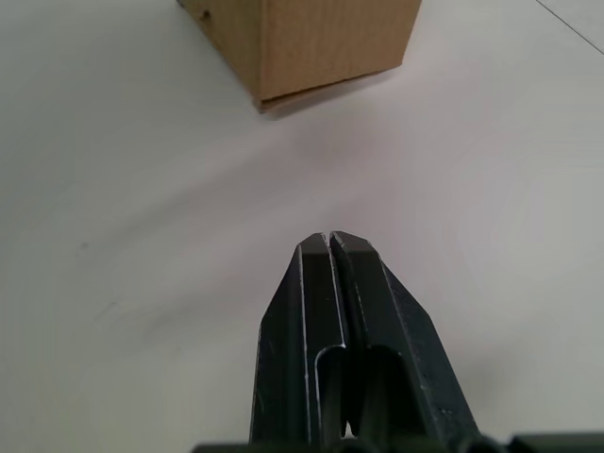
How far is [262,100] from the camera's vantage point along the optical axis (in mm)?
158

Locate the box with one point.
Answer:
(311, 37)

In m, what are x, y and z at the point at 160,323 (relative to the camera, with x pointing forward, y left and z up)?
(0.114, 0.044, -0.031)

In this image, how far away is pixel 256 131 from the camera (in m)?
0.157

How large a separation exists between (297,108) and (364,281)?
0.116m

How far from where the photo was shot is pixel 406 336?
0.062 metres

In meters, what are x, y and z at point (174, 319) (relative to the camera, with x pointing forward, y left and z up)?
(0.115, 0.040, -0.030)

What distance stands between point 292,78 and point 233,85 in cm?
3.1

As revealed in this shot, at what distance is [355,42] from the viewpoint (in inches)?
6.11

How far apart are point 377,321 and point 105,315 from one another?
0.094 m

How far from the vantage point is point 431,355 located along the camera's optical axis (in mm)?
60

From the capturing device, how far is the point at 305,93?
0.543 ft

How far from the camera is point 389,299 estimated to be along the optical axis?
2.66 inches

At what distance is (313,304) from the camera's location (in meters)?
0.067

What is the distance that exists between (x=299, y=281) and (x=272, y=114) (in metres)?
0.109
